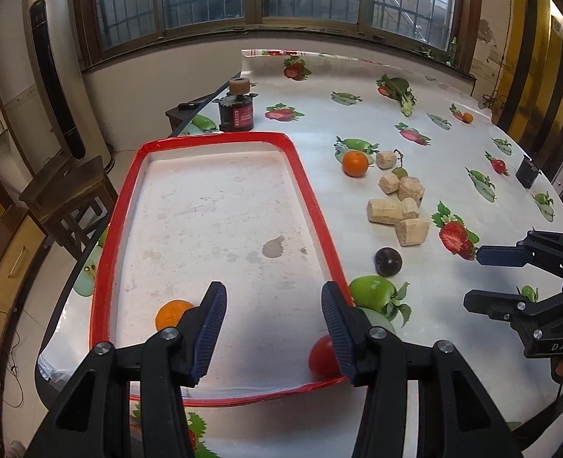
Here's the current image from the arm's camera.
- the spot at [170, 46] depth from viewpoint: 41.4 in
- further back: the spot at [147, 69] or the red-rimmed white tray at [115, 220]: The spot at [147, 69]
- less depth (the spot at [102, 130] vs the spot at [156, 203]): The spot at [156, 203]
- depth gap the spot at [262, 46] vs the spot at [358, 328]: 38.9 in
- measured distance the spot at [102, 130] to the red-rimmed white tray at [115, 220]: 83.6 in
- 3D dist the spot at [156, 203] to the spot at [249, 47]: 51.6 in
- range to the spot at [249, 47]: 42.6 in
